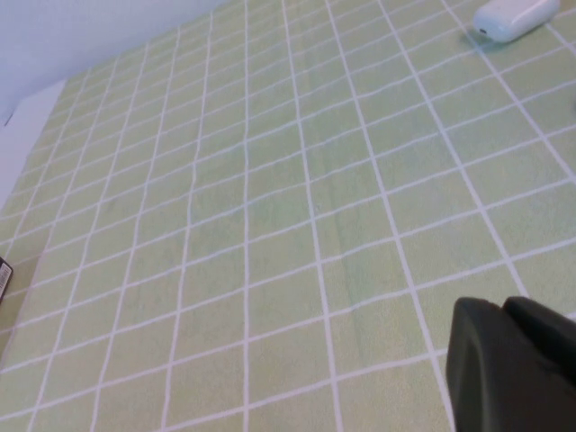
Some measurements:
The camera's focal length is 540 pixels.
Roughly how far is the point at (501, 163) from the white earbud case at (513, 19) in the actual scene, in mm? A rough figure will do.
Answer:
It's about 132 millimetres.
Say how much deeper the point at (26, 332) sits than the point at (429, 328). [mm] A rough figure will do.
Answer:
140 millimetres behind.
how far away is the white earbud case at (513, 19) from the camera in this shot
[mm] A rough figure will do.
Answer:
Its depth is about 386 millimetres.
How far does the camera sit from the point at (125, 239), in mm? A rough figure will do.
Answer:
About 436 millimetres.
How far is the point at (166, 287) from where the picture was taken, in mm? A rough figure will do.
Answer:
The camera is 373 millimetres from the point at (166, 287).
